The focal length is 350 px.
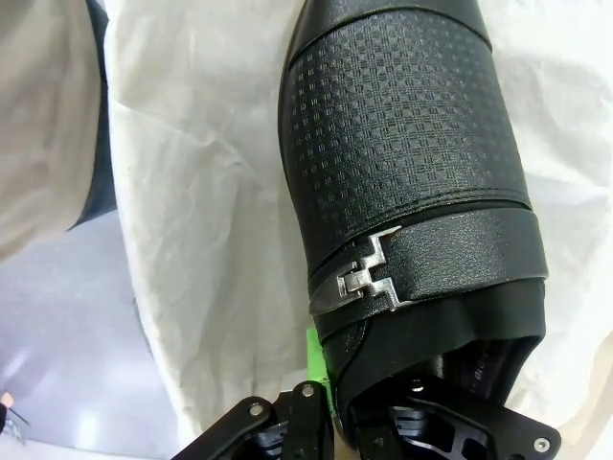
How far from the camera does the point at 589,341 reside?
0.494ft

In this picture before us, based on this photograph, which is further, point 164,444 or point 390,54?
point 164,444

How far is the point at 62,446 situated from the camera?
4.956ft

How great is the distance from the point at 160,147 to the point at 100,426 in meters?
1.998

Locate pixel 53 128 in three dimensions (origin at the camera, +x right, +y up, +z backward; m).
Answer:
(-0.231, 0.097, -0.244)

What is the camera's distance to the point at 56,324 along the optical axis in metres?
1.221

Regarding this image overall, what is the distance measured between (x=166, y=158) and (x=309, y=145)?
55 millimetres

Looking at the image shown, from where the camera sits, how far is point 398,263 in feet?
0.304

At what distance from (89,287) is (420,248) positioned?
1412mm

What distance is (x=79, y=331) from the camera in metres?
1.231

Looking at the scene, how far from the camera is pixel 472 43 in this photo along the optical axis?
4.08 inches

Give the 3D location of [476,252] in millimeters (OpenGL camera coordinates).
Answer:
(45, -4, -85)

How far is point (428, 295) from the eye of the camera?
87 millimetres

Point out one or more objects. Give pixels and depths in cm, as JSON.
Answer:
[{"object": "black shoe", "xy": [402, 144], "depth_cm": 9.8}]

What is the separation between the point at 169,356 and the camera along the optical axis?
122 millimetres

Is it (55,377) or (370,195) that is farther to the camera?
(55,377)

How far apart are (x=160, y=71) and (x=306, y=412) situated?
5.03 inches

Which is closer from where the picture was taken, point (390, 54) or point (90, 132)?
point (390, 54)
